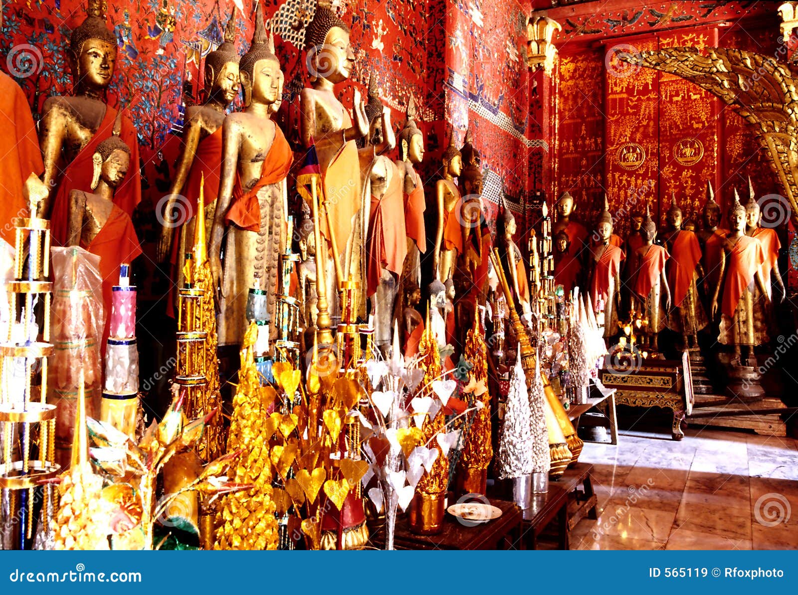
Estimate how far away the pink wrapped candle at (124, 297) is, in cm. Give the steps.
Edges: (124, 263), (122, 340)
Physical size ≈ 14.0 cm
Apparent size = √((124 − 122)² + (340 − 263)²) = 77 px
Focal length ≈ 670 px
Depth = focal length × physical size / apparent size = 670 × 14.0 / 77 = 121.8 cm
